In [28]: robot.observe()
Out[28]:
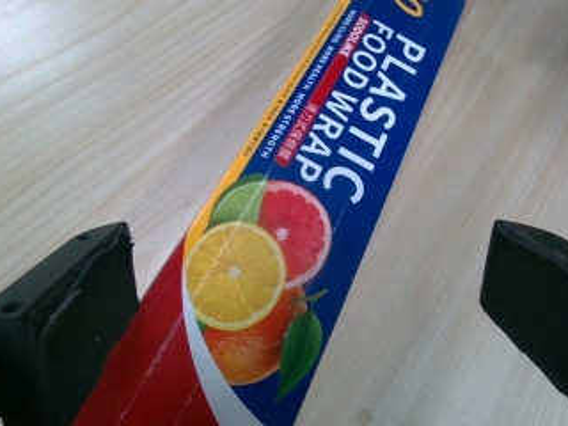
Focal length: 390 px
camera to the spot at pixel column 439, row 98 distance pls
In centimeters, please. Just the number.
22.3
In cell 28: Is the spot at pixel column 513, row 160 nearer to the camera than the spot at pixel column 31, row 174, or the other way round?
spot at pixel column 31, row 174
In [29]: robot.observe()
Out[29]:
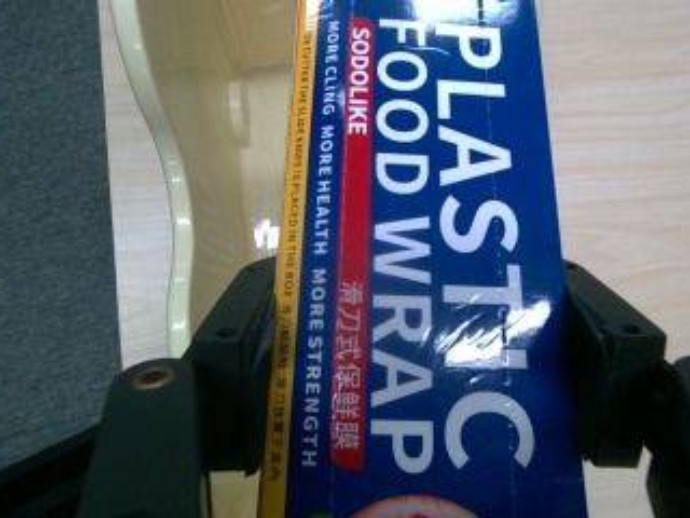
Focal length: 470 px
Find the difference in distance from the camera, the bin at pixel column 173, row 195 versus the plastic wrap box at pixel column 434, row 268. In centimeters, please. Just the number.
14.2
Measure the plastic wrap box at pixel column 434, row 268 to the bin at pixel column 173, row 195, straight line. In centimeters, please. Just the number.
17.6
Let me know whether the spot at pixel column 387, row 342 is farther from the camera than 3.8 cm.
yes
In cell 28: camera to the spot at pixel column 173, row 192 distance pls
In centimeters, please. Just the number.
17.1
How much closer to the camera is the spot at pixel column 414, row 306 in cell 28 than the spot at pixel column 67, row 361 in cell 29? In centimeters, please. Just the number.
80.0
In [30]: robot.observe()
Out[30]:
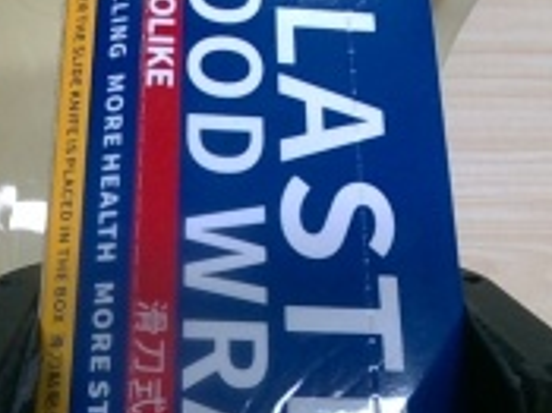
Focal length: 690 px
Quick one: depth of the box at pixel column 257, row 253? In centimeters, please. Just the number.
9.0
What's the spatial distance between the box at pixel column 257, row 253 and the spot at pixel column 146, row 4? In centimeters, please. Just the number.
4.4
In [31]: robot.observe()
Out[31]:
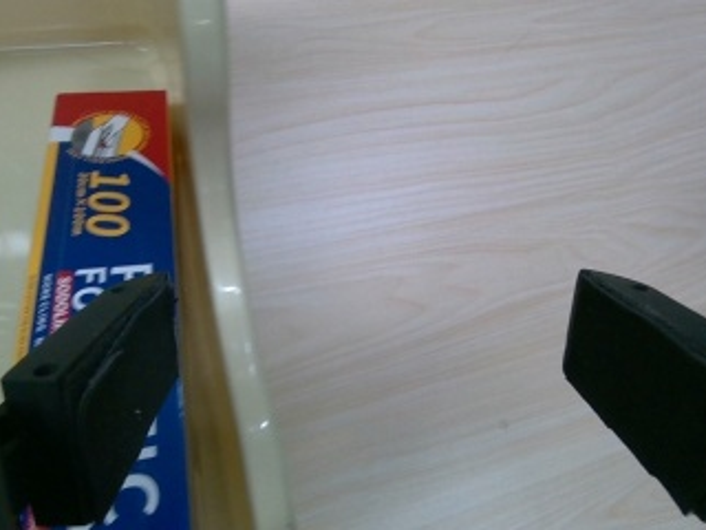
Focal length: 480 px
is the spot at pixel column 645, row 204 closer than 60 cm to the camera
yes
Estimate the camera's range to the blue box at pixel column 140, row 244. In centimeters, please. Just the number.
17.5
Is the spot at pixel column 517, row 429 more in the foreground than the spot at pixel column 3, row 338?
no
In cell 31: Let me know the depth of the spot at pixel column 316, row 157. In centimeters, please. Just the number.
30.2
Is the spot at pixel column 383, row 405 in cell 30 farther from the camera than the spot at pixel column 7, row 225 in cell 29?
no
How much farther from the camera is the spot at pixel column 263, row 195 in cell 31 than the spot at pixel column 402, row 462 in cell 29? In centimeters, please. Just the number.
21.3
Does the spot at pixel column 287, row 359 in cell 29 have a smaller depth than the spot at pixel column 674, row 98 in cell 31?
yes
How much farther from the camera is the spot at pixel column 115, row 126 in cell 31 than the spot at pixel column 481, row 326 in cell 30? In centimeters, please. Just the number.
11.8
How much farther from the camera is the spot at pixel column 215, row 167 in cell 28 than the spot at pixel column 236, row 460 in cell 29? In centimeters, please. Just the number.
10.4
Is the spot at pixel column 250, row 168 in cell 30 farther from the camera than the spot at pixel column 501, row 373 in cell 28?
no
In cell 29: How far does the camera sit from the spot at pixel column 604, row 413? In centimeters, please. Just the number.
7.4
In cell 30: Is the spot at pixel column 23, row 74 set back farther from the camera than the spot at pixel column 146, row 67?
yes
